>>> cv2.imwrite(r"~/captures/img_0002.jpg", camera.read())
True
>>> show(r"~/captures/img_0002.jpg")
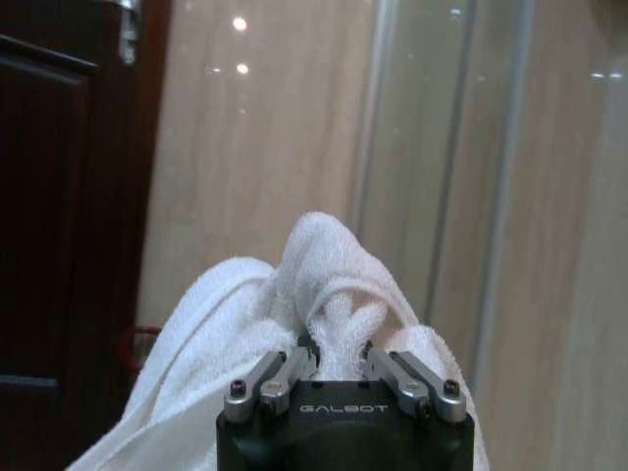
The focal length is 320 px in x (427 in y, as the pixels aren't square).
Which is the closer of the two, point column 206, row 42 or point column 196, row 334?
point column 196, row 334
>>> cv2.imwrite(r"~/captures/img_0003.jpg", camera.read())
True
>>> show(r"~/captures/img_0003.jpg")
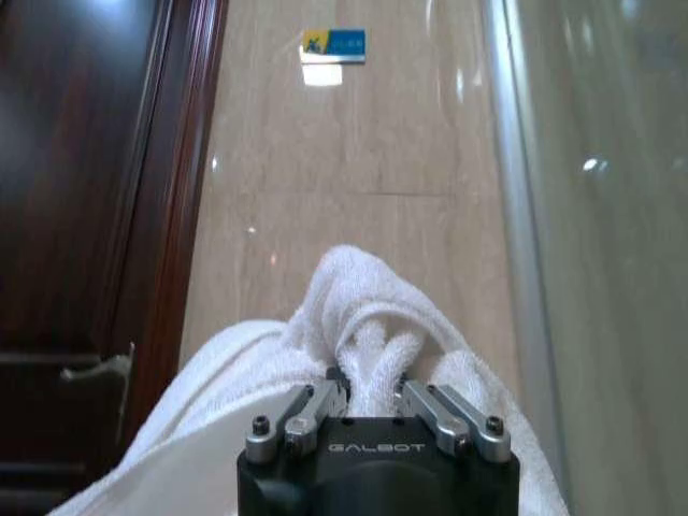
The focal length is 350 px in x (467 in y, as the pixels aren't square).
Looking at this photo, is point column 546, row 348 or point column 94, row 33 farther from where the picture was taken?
point column 94, row 33
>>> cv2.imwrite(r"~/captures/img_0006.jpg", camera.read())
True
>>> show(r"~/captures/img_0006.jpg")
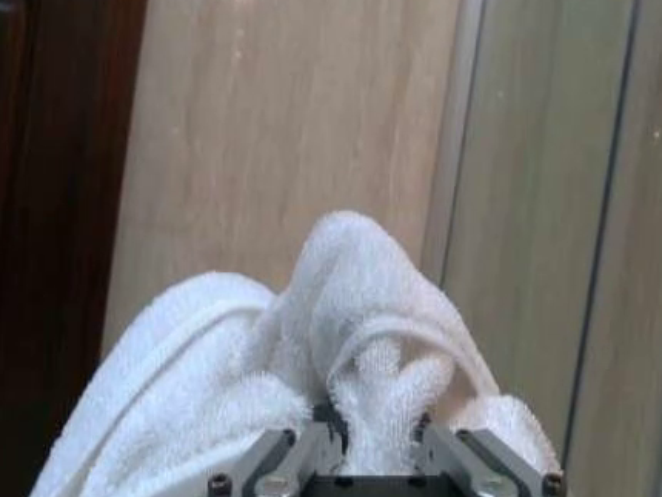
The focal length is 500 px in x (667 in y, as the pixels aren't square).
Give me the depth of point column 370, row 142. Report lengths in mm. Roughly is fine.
883
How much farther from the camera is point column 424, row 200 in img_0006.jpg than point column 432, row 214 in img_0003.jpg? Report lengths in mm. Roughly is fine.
164
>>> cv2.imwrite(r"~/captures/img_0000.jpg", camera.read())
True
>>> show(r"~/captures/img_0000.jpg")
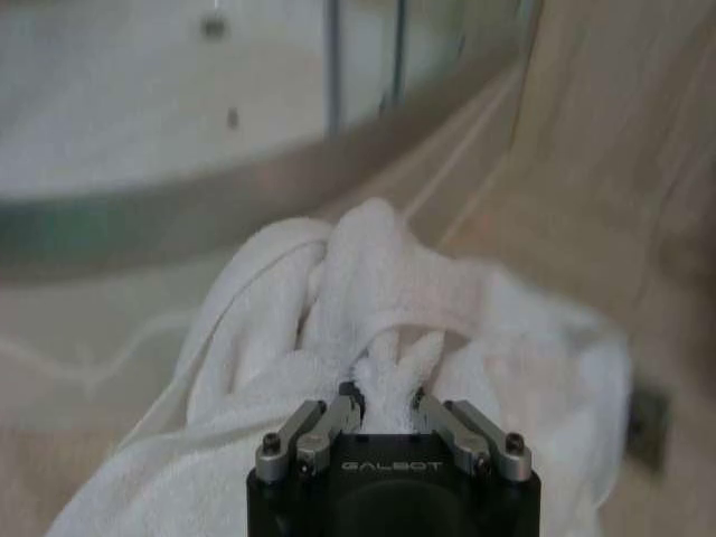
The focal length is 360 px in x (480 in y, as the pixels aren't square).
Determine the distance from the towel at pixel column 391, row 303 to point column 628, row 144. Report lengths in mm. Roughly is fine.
661
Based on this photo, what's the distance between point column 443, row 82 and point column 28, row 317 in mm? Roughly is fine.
515
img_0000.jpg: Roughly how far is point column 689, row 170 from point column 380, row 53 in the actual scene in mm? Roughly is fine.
560
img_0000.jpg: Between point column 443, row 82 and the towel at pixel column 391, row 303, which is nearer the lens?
towel at pixel column 391, row 303
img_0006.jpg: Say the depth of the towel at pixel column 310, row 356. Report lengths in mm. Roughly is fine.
213
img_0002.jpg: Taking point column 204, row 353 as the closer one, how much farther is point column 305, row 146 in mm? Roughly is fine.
693
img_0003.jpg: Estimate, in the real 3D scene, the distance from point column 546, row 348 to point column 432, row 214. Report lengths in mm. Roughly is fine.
291
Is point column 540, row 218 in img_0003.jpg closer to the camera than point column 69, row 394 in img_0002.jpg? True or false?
true
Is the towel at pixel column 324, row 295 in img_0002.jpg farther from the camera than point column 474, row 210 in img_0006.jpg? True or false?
false
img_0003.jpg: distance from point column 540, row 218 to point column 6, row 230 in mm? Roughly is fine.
1126
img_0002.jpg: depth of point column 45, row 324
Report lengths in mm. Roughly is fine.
838
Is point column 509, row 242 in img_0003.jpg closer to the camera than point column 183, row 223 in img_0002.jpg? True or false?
true
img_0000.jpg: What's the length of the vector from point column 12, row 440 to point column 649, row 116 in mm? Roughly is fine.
952
